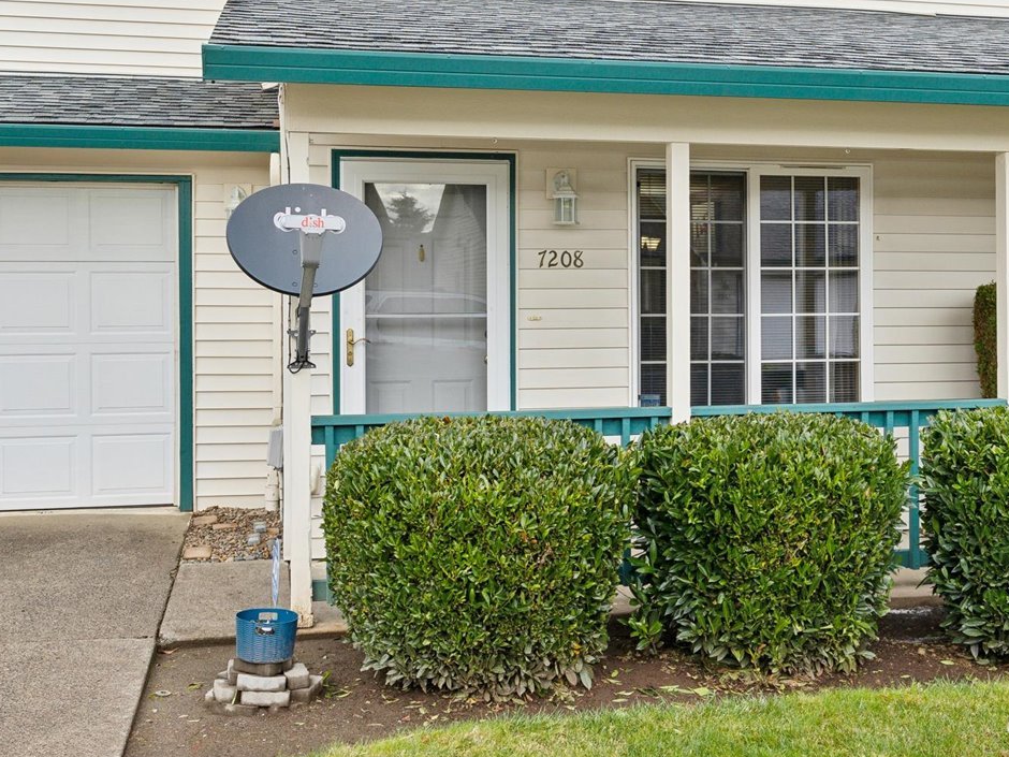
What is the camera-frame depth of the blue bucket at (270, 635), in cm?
445.3
